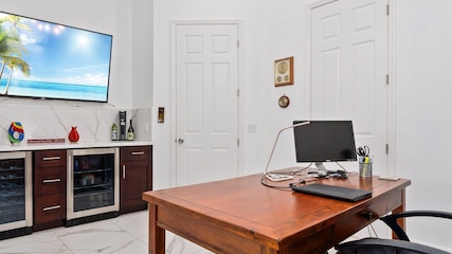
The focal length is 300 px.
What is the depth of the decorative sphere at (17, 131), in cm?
335.7
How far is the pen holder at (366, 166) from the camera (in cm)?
201.8
